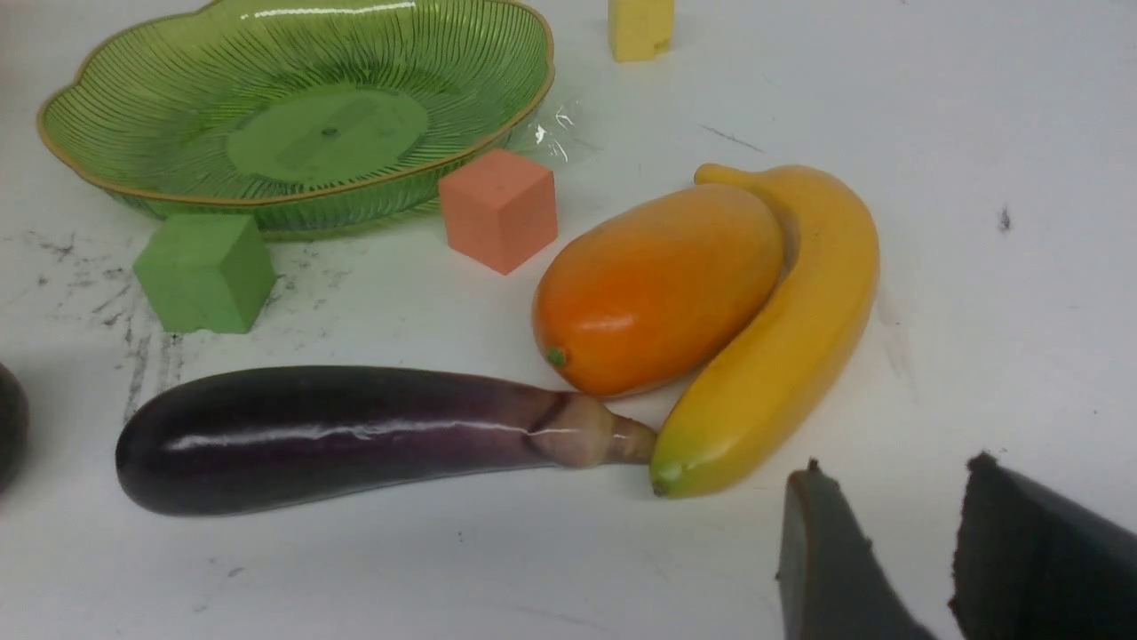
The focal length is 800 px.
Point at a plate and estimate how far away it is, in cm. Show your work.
Location: (355, 200)
Edges: (37, 120), (526, 120)
Span in pixels = 526 - 37 = 489 px
Actual span ~ 22.6 cm
Depth = focal length * actual span / span in pixels = 800 * 22.6 / 489 = 37.0 cm
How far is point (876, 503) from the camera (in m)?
0.258
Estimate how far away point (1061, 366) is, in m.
0.299
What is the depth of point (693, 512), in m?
0.257
